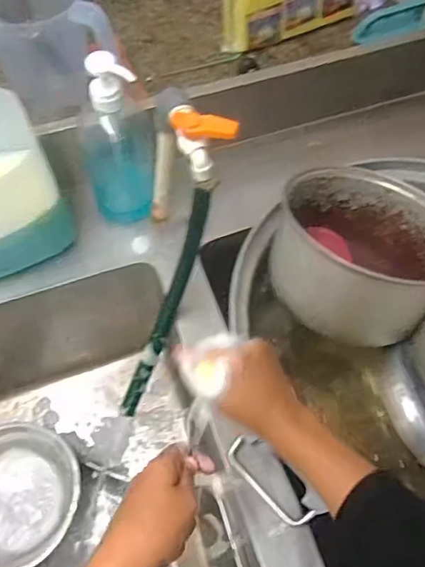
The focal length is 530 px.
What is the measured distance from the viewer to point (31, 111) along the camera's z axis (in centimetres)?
80.9

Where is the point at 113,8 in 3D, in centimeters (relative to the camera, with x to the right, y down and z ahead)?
(-18.4, -51.5, 97.7)

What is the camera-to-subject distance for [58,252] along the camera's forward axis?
71.4 centimetres

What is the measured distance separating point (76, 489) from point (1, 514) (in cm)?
14.0

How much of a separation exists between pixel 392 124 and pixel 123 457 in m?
0.733

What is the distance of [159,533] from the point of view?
37.1 cm

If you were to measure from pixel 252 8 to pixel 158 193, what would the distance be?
1.228ft

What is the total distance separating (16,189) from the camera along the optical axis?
2.012 ft

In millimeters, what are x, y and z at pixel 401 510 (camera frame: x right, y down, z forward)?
(144, 173, 406)

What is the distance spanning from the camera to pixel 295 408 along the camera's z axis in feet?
1.559

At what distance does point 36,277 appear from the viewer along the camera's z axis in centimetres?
72.7

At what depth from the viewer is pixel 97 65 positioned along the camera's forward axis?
1.852ft

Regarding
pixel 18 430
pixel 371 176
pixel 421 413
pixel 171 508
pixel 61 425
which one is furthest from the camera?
pixel 61 425

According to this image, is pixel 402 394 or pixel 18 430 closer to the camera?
pixel 402 394

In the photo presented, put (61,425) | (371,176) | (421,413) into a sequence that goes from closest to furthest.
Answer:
(421,413) < (371,176) < (61,425)

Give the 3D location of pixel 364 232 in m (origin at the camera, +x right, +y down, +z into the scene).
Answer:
(0.225, -0.076, 0.781)

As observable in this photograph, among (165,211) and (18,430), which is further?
(18,430)

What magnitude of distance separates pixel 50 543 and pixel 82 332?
1.009 feet

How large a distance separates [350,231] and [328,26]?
39.0 centimetres

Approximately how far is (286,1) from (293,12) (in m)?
0.025

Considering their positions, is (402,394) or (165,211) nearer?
(402,394)

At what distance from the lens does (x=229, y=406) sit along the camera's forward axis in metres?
0.479

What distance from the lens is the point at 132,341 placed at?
0.851 metres
